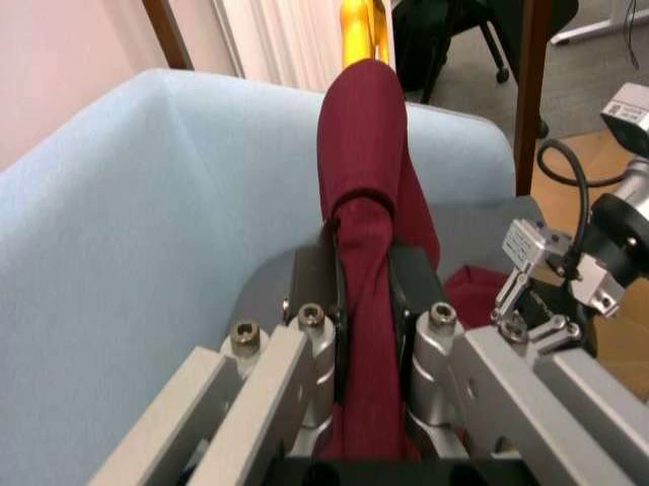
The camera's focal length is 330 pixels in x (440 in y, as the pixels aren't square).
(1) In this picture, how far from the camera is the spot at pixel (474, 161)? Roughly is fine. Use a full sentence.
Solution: Measured from the camera, the spot at pixel (474, 161) is 56 cm away.
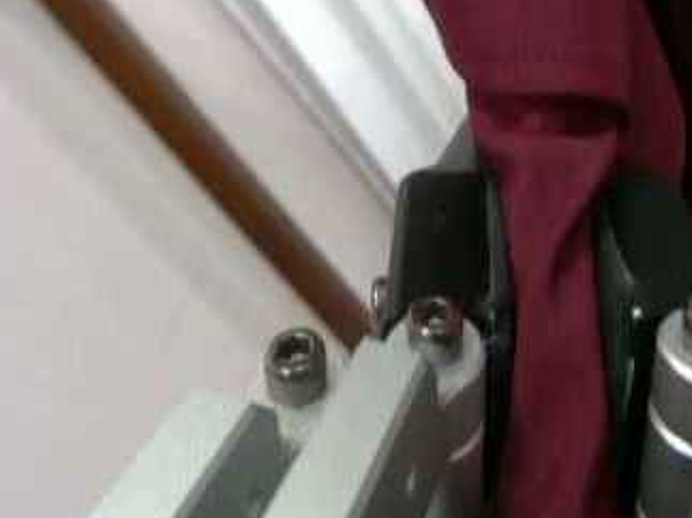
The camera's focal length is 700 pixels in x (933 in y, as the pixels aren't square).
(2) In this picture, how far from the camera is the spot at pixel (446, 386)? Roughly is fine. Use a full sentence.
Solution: Measured from the camera, the spot at pixel (446, 386) is 9 cm away.
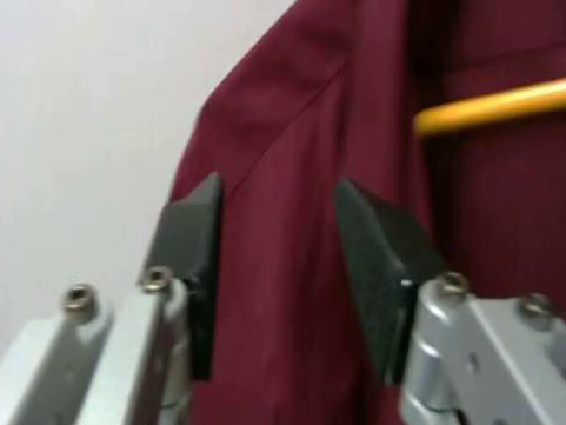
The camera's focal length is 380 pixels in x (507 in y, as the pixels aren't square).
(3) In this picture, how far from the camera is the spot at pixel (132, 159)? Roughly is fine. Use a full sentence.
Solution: Measured from the camera, the spot at pixel (132, 159) is 57 cm away.
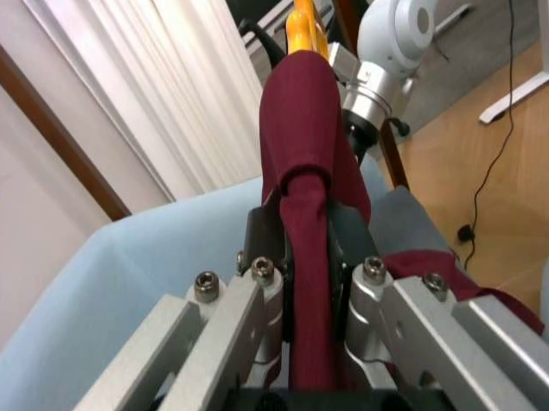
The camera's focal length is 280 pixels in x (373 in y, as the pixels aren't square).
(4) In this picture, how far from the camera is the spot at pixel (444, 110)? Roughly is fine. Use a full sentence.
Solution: Measured from the camera, the spot at pixel (444, 110) is 141 cm away.
